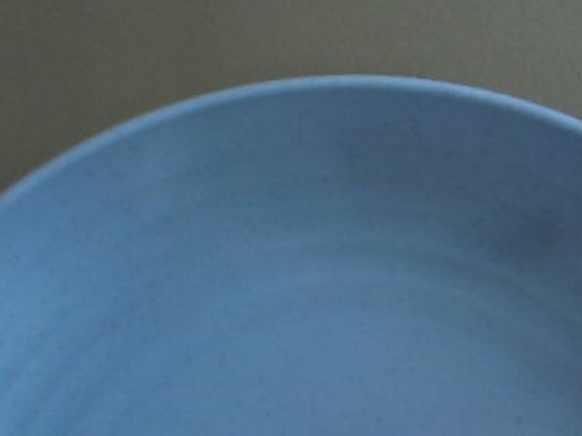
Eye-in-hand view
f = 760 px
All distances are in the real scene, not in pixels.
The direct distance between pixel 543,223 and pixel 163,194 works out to 8.2cm.
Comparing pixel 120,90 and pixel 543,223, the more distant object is pixel 120,90.
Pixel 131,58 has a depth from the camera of 19.2cm.
